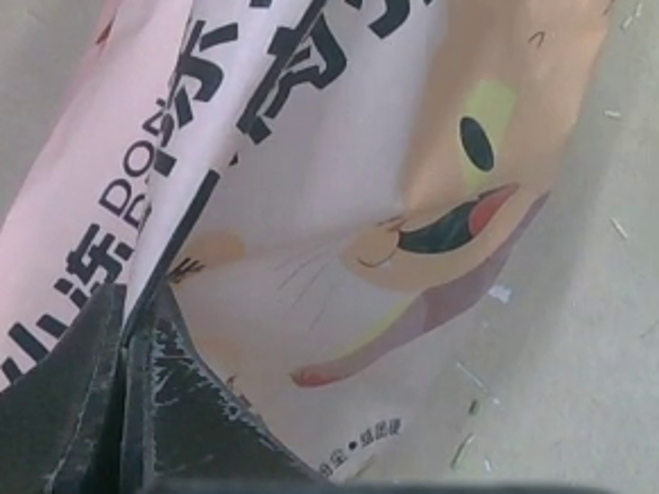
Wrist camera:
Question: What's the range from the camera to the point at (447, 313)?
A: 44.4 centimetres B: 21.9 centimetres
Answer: B

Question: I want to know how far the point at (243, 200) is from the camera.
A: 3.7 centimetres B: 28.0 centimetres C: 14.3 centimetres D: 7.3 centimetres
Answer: C

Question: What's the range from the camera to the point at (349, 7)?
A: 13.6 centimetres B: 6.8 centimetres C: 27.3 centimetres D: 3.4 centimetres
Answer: A

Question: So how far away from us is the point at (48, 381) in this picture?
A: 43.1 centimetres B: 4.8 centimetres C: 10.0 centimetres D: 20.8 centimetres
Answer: C

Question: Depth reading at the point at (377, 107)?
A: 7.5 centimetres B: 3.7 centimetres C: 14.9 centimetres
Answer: C

